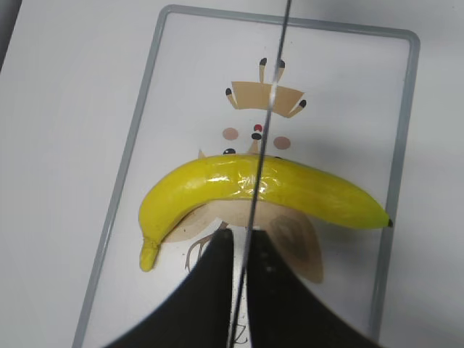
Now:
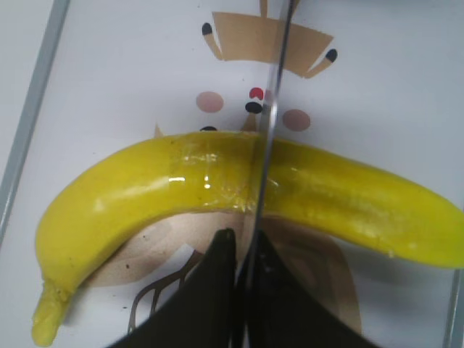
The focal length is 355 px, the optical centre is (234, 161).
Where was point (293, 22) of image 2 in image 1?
[278, 85]
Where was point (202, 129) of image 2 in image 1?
[226, 150]
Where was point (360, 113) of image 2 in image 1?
[321, 137]
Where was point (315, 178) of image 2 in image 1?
[283, 175]
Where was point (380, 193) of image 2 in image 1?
[321, 183]
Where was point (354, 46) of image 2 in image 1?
[316, 97]
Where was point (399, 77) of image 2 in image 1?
[345, 115]
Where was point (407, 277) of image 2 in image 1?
[352, 237]
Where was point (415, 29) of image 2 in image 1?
[356, 84]
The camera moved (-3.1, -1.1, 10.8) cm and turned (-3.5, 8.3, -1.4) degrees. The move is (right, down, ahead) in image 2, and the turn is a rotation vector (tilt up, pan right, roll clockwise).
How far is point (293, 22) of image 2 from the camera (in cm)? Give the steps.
Match in image 1: (278, 85)
Lens distortion: small
Corrected for the turn = (278, 85) rotated by (3.5, -8.3, 1.4) degrees = (229, 63)
Parallax in x = 229 - 293 = -64 px
Pixels from centre = 229 - 234 = -5 px
Depth = (focal length × move right - pixels from centre × move ahead) / parallax = (355 × (-3.1) - (-5) × 10.8) / (-64) = (-1100.5 - (-54)) / (-64) = -1046.5 / (-64) = 16.4 cm
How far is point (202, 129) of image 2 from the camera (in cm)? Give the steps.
Match in image 1: (226, 150)
Lens distortion: small
Corrected for the turn = (226, 150) rotated by (3.5, -8.3, 1.4) degrees = (174, 127)
Parallax in x = 174 - 202 = -28 px
Pixels from centre = 174 - 234 = -60 px
Depth = (focal length × move right - pixels from centre × move ahead) / parallax = (355 × (-3.1) - (-60) × 10.8) / (-28) = (-1100.5 - (-648)) / (-28) = -452.5 / (-28) = 16.2 cm
